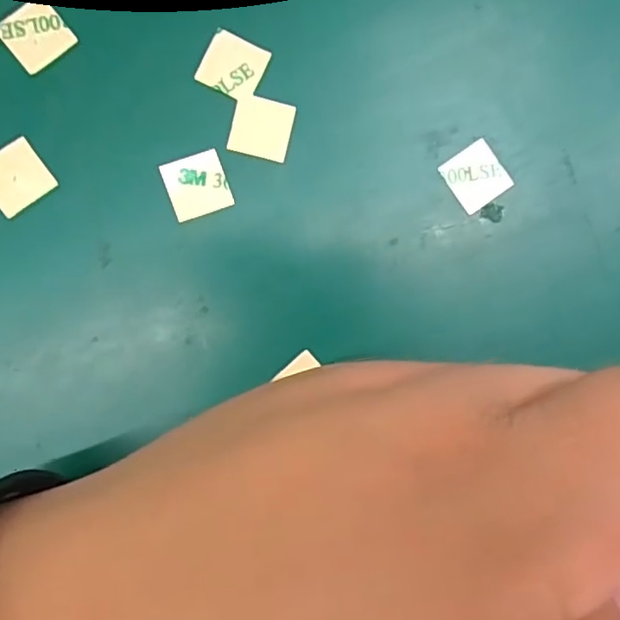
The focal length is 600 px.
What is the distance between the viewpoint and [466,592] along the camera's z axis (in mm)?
72

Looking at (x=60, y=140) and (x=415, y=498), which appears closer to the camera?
(x=415, y=498)

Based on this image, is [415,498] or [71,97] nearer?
[415,498]

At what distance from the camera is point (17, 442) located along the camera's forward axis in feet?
0.491

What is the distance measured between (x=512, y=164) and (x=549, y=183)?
0.012 meters

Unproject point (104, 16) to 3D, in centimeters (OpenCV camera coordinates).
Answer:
(-5.3, -7.6, 15.6)

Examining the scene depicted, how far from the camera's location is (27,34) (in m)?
0.153

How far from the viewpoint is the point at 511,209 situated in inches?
6.36

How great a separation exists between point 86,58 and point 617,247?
15.0 centimetres

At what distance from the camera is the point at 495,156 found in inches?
6.37

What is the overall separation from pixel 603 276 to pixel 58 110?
151mm

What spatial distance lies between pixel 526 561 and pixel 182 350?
0.101 m

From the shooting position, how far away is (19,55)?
15.3 centimetres

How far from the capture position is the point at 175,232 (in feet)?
0.507

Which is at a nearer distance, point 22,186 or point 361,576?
point 361,576

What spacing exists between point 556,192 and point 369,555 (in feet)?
0.406

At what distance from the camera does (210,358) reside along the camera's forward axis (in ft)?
0.506

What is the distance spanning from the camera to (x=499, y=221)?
16.2 centimetres

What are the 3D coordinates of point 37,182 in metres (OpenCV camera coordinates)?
(-0.069, -0.032, 0.151)

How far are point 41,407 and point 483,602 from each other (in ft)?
0.389

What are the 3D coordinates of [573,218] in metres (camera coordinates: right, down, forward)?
(0.072, -0.025, 0.163)
